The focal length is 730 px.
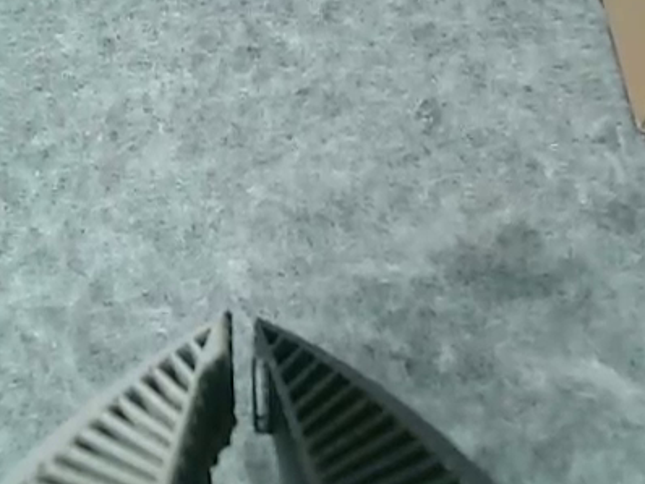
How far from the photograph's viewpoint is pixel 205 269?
0.630 feet

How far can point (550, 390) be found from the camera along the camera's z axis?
0.578ft

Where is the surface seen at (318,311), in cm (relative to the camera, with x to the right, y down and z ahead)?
(-0.1, 1.8, 18.6)

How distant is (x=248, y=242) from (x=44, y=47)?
0.098m

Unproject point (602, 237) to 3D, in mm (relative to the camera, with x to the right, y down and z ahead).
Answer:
(74, -1, 194)

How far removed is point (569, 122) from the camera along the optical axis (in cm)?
21.1

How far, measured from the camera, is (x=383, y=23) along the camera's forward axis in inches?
9.06

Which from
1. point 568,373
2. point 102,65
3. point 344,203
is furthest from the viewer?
point 102,65

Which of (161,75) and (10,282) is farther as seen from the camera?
(161,75)

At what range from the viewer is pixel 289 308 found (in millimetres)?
187

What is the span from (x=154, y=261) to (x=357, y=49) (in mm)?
91

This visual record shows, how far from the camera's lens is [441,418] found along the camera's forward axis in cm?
17.4

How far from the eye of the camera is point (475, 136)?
8.24 inches

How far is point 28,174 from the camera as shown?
0.207m

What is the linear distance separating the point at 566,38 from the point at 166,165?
128 mm

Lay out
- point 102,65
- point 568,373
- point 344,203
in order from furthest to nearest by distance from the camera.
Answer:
1. point 102,65
2. point 344,203
3. point 568,373

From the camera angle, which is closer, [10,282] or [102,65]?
[10,282]

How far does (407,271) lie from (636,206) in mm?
65

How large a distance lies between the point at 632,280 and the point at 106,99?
157 millimetres

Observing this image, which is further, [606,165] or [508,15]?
[508,15]

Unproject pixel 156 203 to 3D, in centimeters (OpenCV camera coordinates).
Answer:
(-4.6, -1.1, 20.2)

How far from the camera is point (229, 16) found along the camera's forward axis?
23.3 cm

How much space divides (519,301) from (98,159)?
0.403ft
